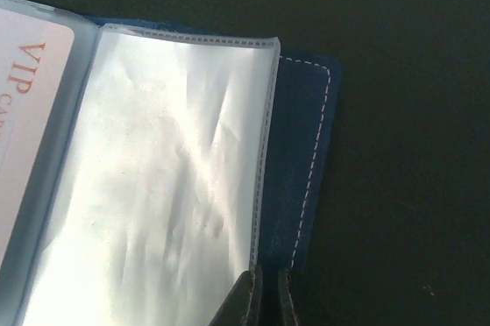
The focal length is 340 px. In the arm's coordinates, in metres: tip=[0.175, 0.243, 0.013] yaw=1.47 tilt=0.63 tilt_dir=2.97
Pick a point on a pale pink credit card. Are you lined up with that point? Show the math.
Pale pink credit card: at (27, 48)
Going straight down, the gripper lands at: (270, 289)
Error right in the image ≈ -0.069 m
Error up in the image ≈ 0.068 m
Image right, in the arm's axes = (cos(yaw), sin(yaw)) = (cos(1.47), sin(1.47)) = (0.101, 0.995)
Image up, in the arm's axes = (-sin(yaw), cos(yaw)) = (-0.995, 0.101)
Move = error right * image right + error up * image up = -0.069 * (0.101, 0.995) + 0.068 * (-0.995, 0.101) = (-0.075, -0.062) m
Target = tip + move = (0.175, 0.243) + (-0.075, -0.062) = (0.100, 0.181) m
Length of the move = sqrt((-0.075)^2 + (-0.062)^2) = 0.097 m
Lined up (within 0.02 m)? 0.097 >= 0.02, so no
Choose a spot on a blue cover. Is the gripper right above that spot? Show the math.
Blue cover: at (308, 85)
Going straight down, the gripper lands at: (270, 289)
Error right in the image ≈ 0.014 m
Error up in the image ≈ 0.063 m
Image right, in the arm's axes = (cos(yaw), sin(yaw)) = (cos(1.47), sin(1.47)) = (0.101, 0.995)
Image up, in the arm's axes = (-sin(yaw), cos(yaw)) = (-0.995, 0.101)
Move = error right * image right + error up * image up = 0.014 * (0.101, 0.995) + 0.063 * (-0.995, 0.101) = (-0.061, 0.020) m
Target = tip + move = (0.175, 0.243) + (-0.061, 0.020) = (0.114, 0.263) m
Length of the move = sqrt((-0.061)^2 + 0.020^2) = 0.064 m
Lined up (within 0.02 m)? 0.064 >= 0.02, so no
